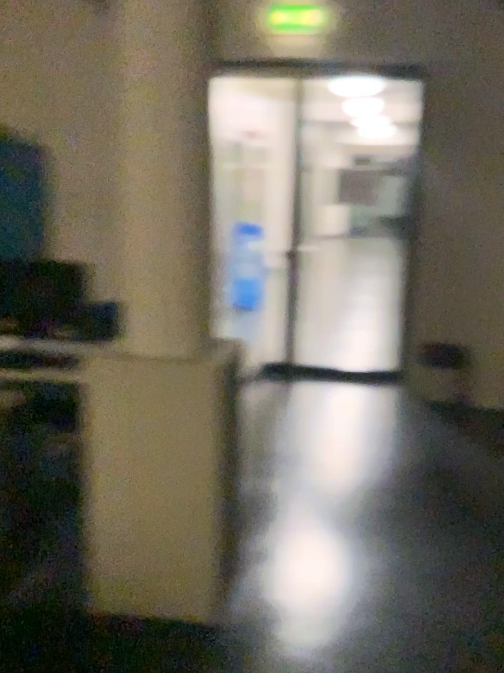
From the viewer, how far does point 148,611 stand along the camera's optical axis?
9.36 ft

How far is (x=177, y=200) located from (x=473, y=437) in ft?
9.61

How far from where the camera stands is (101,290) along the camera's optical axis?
8.69 ft

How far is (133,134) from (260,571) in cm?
172

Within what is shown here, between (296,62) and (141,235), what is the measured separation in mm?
759

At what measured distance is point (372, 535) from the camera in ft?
11.4

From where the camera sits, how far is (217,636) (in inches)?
105

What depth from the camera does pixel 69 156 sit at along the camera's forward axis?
2.57 m

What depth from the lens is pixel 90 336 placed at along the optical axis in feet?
8.75

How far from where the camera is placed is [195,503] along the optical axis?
2.76 meters

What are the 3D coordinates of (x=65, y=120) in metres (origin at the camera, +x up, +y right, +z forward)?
(0.69, -0.59, 2.55)

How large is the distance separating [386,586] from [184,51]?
209 centimetres

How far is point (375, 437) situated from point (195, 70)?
2867 millimetres

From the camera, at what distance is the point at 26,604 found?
286 centimetres

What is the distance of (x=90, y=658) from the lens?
256cm

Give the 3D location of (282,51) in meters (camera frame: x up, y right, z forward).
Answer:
(0.91, 0.10, 2.54)

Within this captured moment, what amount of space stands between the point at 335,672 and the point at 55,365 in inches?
67.5

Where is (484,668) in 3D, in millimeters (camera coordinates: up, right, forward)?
(-1095, 765, 2504)
